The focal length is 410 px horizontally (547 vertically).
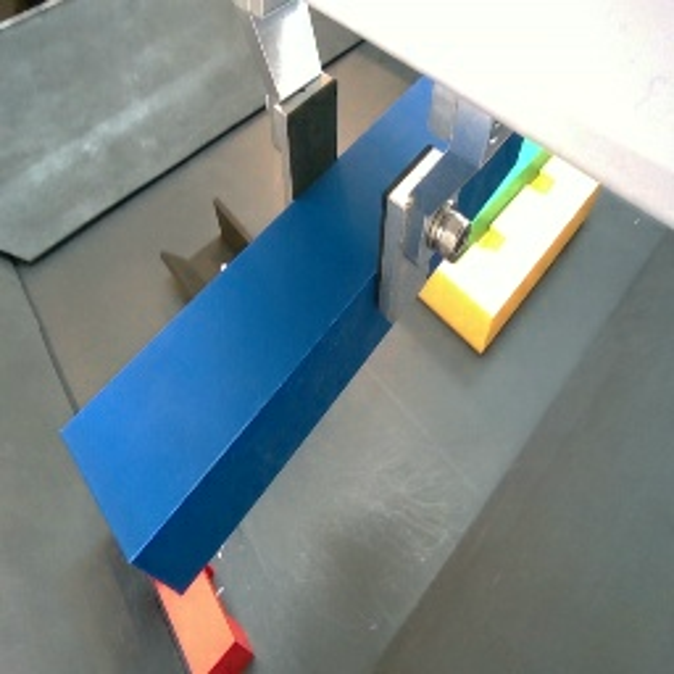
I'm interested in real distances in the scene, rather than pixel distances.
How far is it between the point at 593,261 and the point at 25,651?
24.03 inches

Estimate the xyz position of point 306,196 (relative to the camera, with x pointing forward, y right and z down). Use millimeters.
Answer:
(141, -8, -36)

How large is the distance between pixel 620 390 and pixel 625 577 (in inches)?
6.01

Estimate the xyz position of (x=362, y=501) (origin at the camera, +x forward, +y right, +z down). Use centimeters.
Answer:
(37.9, 3.0, 11.4)

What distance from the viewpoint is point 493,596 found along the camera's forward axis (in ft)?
0.960

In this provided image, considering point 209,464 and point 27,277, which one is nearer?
point 209,464

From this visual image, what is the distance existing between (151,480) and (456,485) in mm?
336

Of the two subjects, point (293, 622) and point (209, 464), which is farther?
point (293, 622)

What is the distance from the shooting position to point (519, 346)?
44.6 centimetres

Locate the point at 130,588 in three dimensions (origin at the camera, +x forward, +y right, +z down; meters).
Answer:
(0.335, -0.164, 0.156)

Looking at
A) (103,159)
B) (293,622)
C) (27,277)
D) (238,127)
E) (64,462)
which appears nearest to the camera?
(293,622)

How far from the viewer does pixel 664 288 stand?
1.386 ft

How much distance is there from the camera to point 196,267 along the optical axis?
514mm

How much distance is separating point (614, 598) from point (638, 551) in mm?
30

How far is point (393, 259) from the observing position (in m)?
0.117

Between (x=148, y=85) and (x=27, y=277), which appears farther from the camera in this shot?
(x=148, y=85)

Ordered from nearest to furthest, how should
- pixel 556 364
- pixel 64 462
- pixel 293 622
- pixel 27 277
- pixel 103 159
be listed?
pixel 293 622 → pixel 64 462 → pixel 556 364 → pixel 27 277 → pixel 103 159

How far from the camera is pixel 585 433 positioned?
34.9 cm

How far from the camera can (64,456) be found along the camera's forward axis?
38.5cm

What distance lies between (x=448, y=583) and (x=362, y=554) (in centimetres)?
7.5

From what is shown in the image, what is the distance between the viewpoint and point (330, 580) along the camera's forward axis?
1.151 feet

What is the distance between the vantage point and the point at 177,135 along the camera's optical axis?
60.8cm

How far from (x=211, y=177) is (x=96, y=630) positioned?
45.0cm
